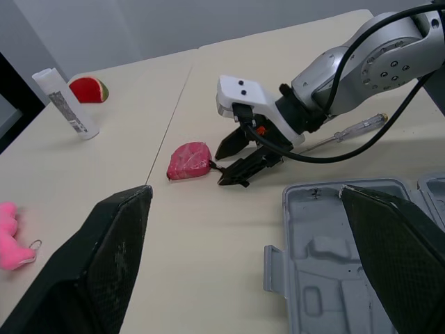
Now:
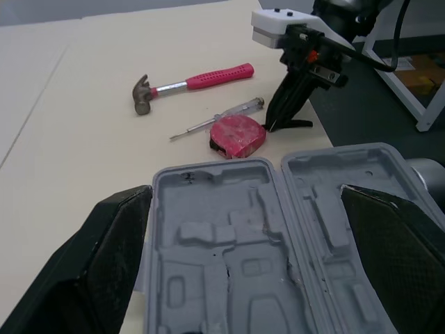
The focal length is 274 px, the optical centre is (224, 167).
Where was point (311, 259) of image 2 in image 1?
out of view
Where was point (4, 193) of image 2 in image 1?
[154, 198]
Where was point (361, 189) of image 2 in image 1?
on the gripper
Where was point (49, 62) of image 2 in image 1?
[176, 88]
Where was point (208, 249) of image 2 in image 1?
[341, 264]
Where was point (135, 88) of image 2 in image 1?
hidden
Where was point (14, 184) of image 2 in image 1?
[160, 191]
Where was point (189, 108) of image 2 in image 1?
hidden
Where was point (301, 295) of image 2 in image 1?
out of view
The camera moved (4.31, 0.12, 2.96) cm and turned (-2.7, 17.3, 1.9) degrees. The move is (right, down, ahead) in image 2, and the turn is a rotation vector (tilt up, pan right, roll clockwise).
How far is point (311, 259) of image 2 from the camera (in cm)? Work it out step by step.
Same point in image 1: out of view, so can't triangulate
Depth ≈ 21.1 cm
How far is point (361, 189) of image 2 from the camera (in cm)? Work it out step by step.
Same point in image 1: it moves with the camera, so can't triangulate
Depth ≈ 9.3 cm
